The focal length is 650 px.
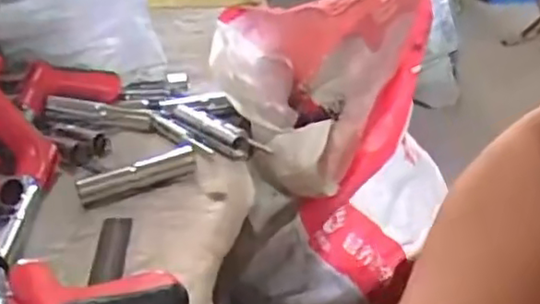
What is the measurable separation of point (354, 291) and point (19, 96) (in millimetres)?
478

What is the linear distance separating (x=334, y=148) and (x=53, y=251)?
29.8 cm

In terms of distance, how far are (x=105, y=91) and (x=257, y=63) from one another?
232mm

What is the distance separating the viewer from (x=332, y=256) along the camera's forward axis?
2.536ft

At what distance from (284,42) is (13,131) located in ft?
1.321

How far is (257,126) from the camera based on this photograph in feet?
2.540

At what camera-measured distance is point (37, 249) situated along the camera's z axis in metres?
0.595

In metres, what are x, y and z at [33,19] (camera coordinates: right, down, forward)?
(-0.298, -0.167, 0.818)

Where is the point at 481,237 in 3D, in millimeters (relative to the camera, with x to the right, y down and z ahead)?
(120, 49, 376)

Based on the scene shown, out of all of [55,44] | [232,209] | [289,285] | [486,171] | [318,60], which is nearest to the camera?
[486,171]

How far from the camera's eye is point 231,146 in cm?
75.8

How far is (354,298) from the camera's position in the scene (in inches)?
33.16

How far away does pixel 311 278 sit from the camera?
2.505 feet

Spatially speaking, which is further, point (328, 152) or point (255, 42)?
point (255, 42)

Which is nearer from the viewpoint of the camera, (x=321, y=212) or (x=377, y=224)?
(x=321, y=212)

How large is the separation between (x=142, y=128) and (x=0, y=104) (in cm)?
18.6

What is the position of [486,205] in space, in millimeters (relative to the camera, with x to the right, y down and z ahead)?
(128, 32, 391)

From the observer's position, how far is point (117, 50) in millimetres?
892

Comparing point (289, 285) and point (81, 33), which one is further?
point (81, 33)

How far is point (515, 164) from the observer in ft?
1.323

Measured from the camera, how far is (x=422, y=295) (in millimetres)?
360

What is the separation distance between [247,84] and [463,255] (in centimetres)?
52.4

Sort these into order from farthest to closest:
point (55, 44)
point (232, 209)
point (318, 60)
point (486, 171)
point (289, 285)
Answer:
point (318, 60) → point (55, 44) → point (289, 285) → point (232, 209) → point (486, 171)
